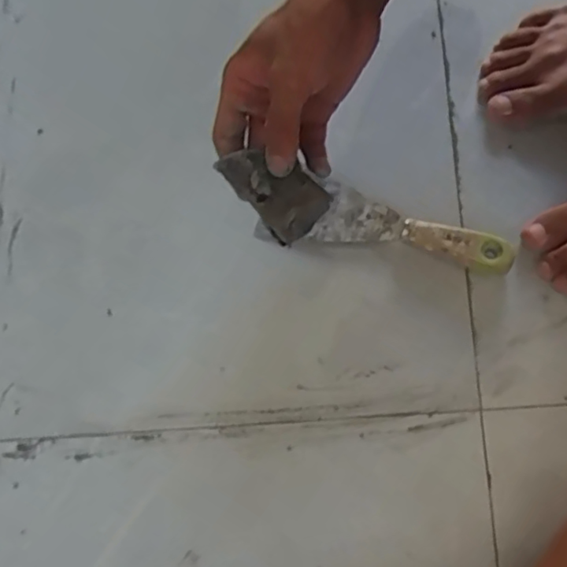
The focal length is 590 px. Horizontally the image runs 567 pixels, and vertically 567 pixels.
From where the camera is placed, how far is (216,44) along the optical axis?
1.966 ft

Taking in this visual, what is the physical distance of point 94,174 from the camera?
0.524m

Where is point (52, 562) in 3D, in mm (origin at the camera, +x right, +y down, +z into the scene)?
(-160, 198, 437)

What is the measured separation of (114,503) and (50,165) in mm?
278

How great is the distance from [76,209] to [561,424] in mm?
422

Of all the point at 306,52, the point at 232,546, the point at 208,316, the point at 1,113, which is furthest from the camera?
the point at 1,113

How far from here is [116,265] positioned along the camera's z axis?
499 millimetres

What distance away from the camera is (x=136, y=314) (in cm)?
48.2

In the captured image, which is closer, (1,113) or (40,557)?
(40,557)

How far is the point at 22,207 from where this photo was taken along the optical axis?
0.521 metres

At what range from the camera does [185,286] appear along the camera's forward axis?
0.487m

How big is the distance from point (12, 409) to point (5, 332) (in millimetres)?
61

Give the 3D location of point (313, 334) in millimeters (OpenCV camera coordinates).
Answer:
(24, 40, 457)

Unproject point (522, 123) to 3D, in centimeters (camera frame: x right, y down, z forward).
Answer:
(20.1, -13.5, 47.3)

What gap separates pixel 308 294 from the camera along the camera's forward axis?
466 mm

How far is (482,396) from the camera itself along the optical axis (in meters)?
0.426

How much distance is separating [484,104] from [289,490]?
1.158ft

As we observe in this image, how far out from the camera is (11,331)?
0.490m

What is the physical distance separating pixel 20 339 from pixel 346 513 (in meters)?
0.281

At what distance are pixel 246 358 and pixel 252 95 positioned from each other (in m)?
0.192

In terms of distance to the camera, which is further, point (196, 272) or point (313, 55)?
point (196, 272)

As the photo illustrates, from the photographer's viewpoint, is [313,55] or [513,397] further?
[513,397]

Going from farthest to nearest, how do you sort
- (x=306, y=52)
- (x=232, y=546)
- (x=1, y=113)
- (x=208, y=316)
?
(x=1, y=113)
(x=208, y=316)
(x=232, y=546)
(x=306, y=52)
